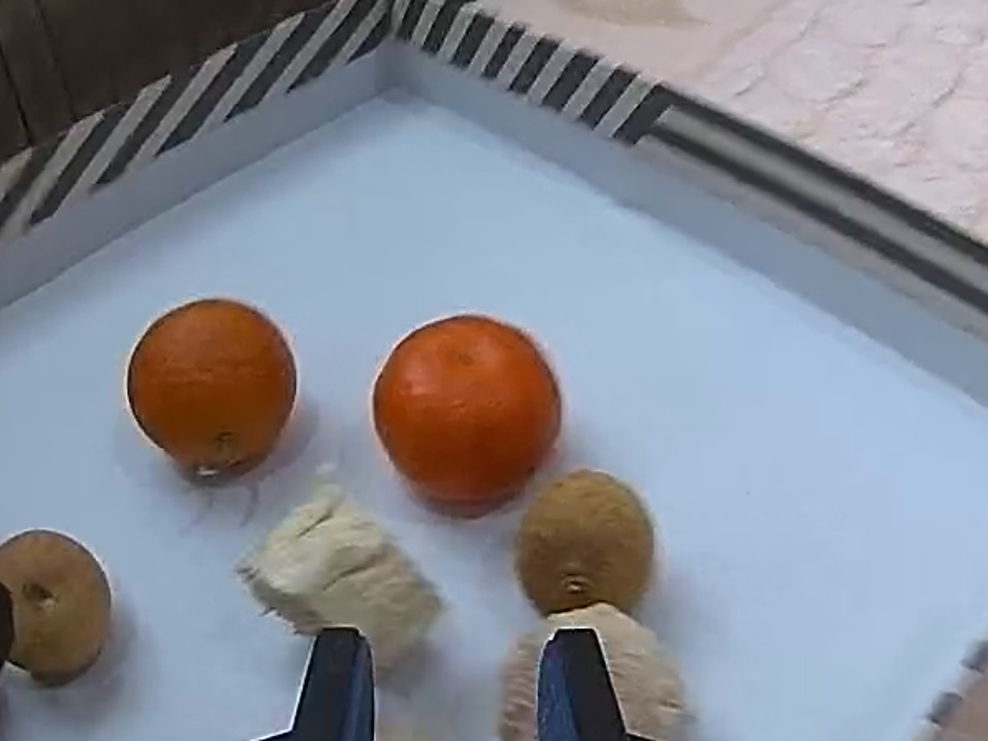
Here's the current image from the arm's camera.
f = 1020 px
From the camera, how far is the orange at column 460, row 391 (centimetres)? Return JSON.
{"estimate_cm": 17.3}
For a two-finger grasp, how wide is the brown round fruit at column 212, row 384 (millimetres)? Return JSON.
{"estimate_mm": 33}
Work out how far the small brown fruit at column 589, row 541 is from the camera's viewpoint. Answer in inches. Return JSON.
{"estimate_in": 6.2}
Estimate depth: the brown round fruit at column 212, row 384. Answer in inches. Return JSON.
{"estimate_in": 7.1}
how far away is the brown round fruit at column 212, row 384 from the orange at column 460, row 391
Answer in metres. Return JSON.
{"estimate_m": 0.045}
